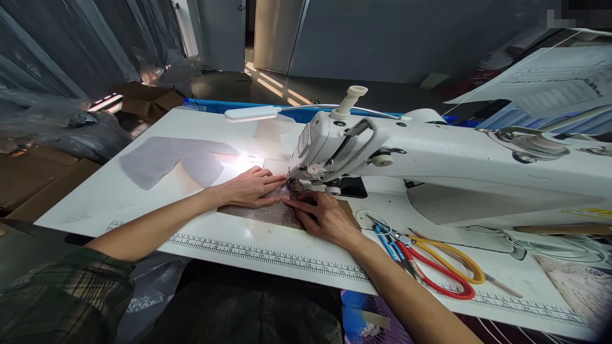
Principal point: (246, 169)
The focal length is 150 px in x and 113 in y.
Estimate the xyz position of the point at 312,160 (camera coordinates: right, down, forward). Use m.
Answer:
(0.081, -0.014, 0.184)

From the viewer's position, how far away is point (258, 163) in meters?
0.391

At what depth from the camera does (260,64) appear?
10.946 ft

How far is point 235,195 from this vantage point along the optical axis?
28.0cm

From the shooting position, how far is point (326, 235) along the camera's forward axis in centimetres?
25.0

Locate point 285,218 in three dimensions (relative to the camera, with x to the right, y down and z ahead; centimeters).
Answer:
(7.7, 13.2, 29.9)

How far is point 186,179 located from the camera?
0.354 metres

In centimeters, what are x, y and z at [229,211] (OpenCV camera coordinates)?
(-3.6, 11.5, 30.3)

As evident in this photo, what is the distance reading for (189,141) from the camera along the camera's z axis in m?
0.435

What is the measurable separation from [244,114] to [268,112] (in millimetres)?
39

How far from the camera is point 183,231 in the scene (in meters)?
0.275

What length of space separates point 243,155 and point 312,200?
222 mm

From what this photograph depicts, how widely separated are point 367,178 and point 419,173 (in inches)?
9.98

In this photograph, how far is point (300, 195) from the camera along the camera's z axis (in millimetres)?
311

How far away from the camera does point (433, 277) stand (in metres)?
0.243

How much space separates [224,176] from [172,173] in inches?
4.96

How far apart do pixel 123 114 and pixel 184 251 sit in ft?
7.372

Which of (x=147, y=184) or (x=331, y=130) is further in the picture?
(x=147, y=184)

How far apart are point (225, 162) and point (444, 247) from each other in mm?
473
